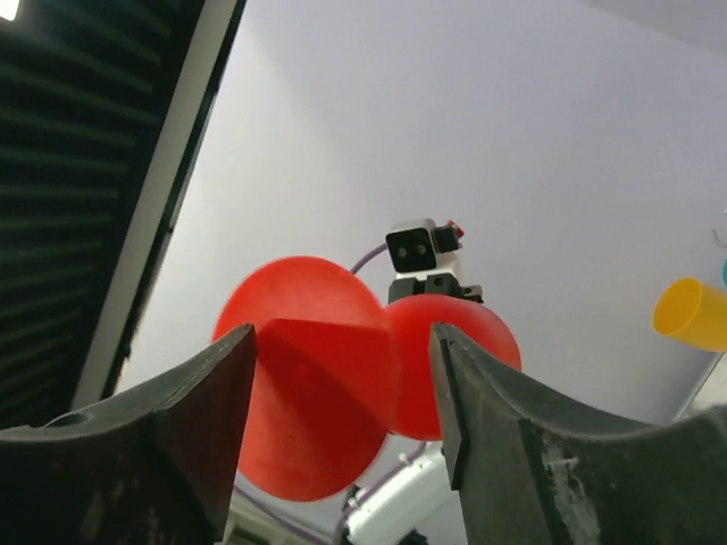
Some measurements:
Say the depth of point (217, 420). 10.8 cm.
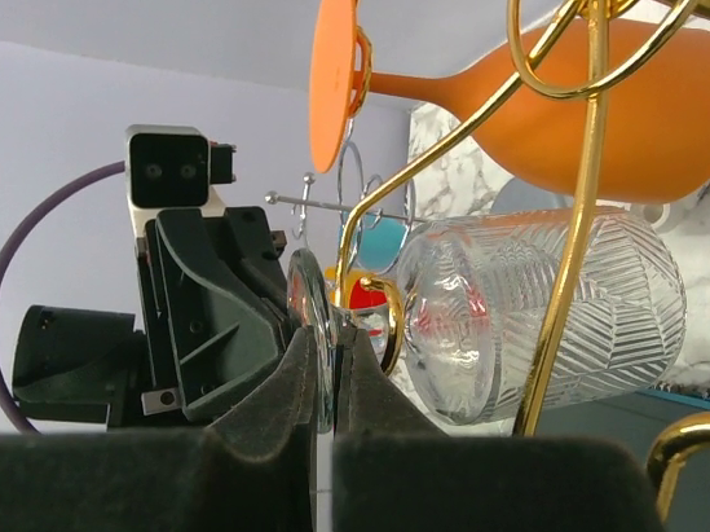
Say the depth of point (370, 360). 11.2 cm.
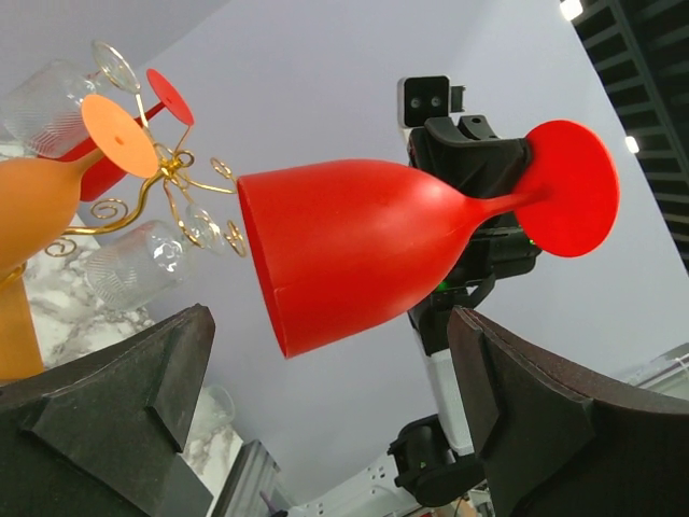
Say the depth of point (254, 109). 78.2 cm.
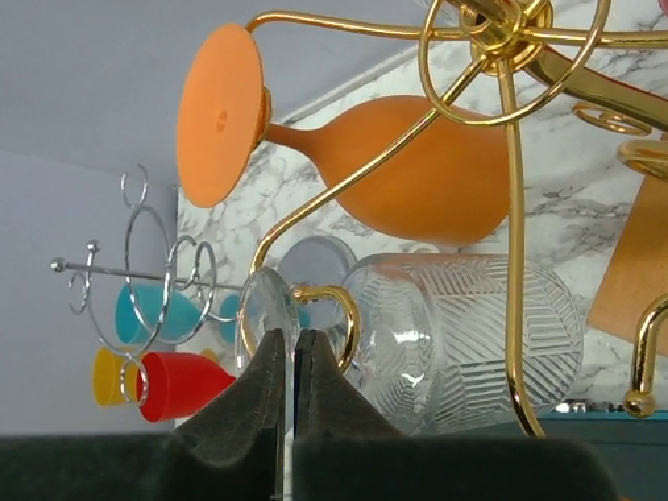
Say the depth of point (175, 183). 100.3 cm.
